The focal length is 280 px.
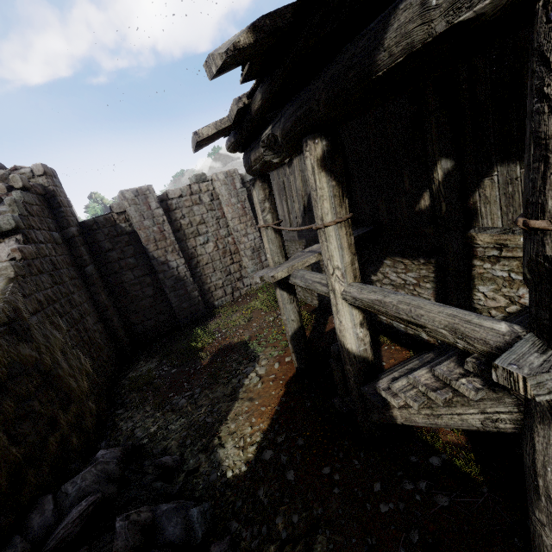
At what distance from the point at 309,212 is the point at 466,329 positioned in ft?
21.4

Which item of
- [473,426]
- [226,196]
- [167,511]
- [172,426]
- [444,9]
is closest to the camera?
[444,9]

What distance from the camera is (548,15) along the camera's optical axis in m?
1.27

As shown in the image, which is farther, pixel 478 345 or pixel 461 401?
pixel 461 401

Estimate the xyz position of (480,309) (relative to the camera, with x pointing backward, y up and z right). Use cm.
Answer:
(-426, -51, 316)

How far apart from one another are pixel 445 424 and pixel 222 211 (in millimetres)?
13090

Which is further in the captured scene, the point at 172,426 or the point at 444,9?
the point at 172,426

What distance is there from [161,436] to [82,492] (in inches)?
71.3

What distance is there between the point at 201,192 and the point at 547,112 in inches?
527

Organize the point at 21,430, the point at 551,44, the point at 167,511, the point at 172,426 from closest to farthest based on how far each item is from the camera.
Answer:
the point at 551,44 < the point at 167,511 < the point at 21,430 < the point at 172,426

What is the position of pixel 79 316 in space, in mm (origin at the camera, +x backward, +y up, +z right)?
(-8547, -1269, -6076)

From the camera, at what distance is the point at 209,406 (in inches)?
254

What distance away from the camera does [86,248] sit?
1052 cm

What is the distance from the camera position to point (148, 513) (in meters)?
3.84

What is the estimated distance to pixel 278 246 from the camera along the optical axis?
554cm

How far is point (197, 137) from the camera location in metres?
3.96

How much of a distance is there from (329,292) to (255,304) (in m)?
8.53

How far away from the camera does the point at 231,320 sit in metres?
11.6

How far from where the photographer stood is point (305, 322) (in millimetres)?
8789

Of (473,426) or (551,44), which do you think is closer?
(551,44)

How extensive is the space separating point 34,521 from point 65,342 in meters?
4.15

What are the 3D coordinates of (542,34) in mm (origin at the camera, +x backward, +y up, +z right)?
(-1306, 1140, 1263)

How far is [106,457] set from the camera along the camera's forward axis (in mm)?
5094
